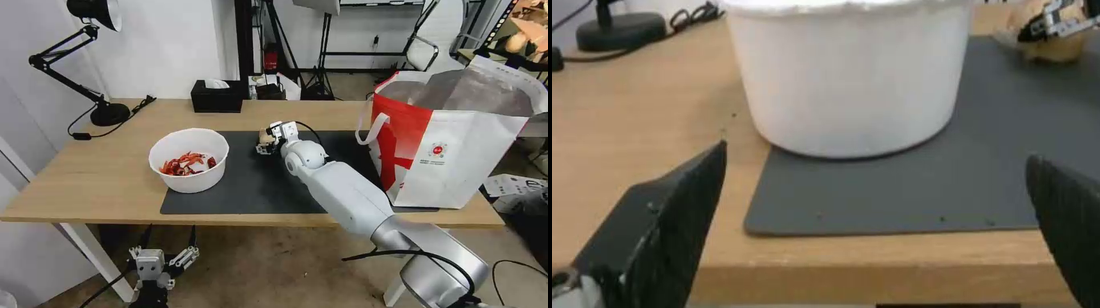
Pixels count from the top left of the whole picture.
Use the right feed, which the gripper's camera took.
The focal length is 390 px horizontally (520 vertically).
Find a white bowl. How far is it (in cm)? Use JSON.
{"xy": [854, 53], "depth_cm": 25.8}
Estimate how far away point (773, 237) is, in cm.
24.4
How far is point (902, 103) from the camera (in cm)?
28.4
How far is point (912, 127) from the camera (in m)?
0.298
